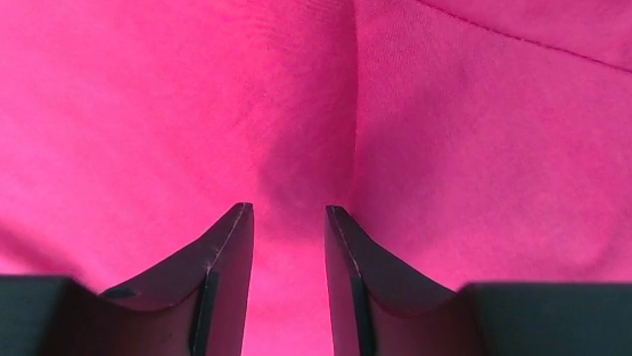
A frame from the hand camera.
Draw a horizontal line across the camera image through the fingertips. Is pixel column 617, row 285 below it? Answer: yes
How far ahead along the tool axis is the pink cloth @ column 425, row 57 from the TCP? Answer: 25 millimeters
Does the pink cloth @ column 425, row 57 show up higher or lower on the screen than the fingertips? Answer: higher
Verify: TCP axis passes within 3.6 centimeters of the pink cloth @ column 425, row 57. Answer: no
